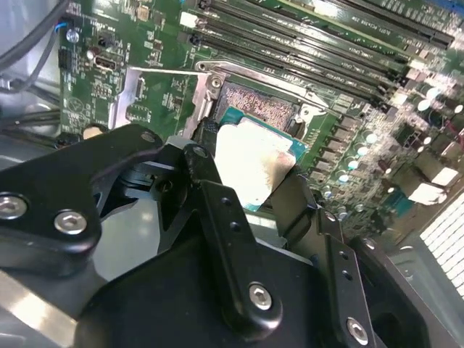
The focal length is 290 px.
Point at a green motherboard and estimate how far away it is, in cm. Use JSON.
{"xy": [358, 77], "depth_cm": 20.0}
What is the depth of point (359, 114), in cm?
21.8
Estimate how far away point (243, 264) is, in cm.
6.7
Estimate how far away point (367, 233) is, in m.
0.288
